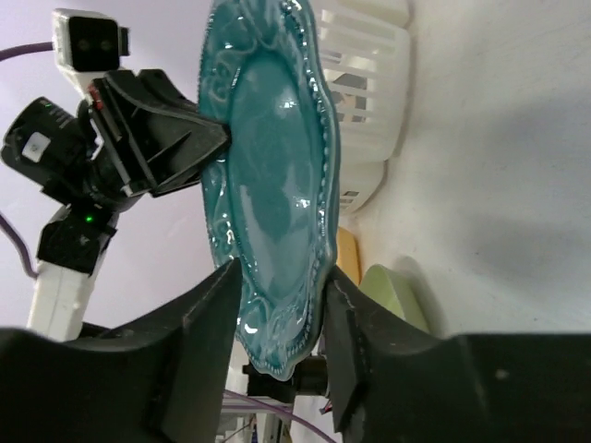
- distant one of the spot at 170,227, the spot at 315,413: spot at 170,227
- distance the spot at 419,113 to the spot at 170,227 (cm): 61.7
- the spot at 419,113 camera distance (cm): 40.7
- Distance (the spot at 191,150, the spot at 441,217) (cm): 23.3
- camera proximity the spot at 191,150 vs the spot at 441,217: spot at 191,150
- measured depth of the spot at 151,209 (cm): 81.7
- the spot at 43,287 distance to camera (cm): 40.8
